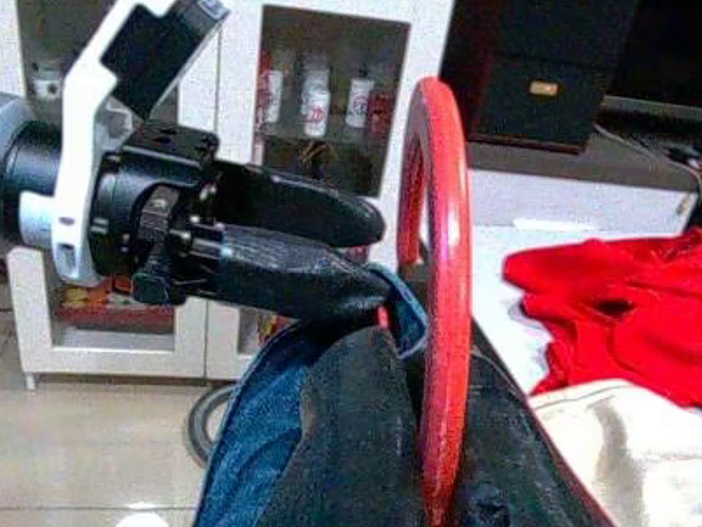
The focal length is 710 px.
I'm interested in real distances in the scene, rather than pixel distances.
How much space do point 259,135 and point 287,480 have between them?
1.21 meters

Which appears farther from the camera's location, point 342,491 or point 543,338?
point 543,338

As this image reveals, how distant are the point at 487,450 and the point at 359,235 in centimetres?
21.7

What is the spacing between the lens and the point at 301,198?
28.1cm

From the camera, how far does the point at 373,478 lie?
0.06 metres

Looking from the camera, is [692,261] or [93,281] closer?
[93,281]

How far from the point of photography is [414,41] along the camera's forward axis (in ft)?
3.79

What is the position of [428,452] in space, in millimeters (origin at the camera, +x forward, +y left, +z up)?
(65, -7, -18)

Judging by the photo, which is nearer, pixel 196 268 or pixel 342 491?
pixel 342 491

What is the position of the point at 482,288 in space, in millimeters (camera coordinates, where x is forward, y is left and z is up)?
(638, -118, -23)

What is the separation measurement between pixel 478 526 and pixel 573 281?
596 mm

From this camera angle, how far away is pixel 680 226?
1.34 metres

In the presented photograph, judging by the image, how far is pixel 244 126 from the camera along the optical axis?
3.967 feet

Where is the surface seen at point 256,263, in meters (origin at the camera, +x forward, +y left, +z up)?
(0.232, 0.031, 0.000)

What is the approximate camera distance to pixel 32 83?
44.96 inches

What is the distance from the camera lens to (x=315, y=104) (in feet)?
4.02

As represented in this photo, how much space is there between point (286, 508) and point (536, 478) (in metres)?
0.02

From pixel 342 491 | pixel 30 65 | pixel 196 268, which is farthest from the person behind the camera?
pixel 30 65

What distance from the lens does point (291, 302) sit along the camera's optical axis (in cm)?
23.6

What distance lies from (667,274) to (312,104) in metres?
0.76

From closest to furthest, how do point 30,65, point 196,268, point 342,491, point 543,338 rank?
point 342,491, point 196,268, point 543,338, point 30,65

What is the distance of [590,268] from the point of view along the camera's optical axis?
634mm

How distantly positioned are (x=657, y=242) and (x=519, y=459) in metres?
0.70
